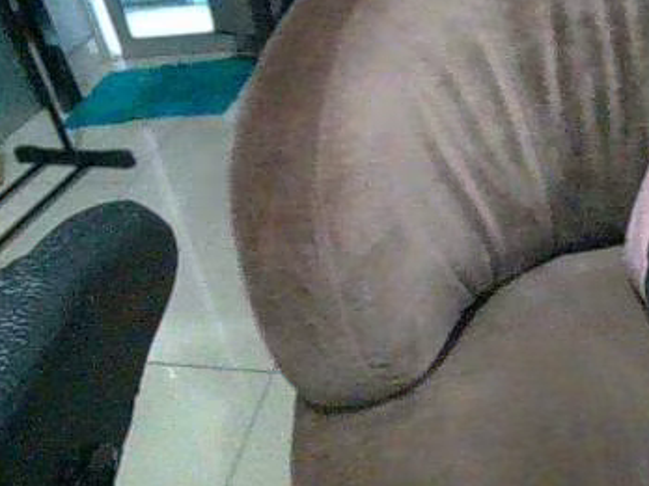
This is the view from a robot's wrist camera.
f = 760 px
**Question:** How far are the spot at (396, 339) and the spot at (482, 362) from each other in m? Leave out the unit.
**Answer:** 0.094

**Question:** In terms of distance to the camera, which is greater: the spot at (396, 339) or the spot at (64, 308)?
**Answer:** spot at (396, 339)

**Question:** The spot at (489, 410) — depth in m? Leave out the unit.
**Answer:** 0.618

**Question:** Estimate depth: the spot at (482, 362). Give it in m. Leave out the unit.
**Answer:** 0.666

**Question:** What depth does the camera see the spot at (582, 40) at in m? Leave out the unit.
**Answer:** 0.678

**Question:** distance camera the spot at (271, 175)
Give it in m. Leave out the unit.
**Answer:** 0.581

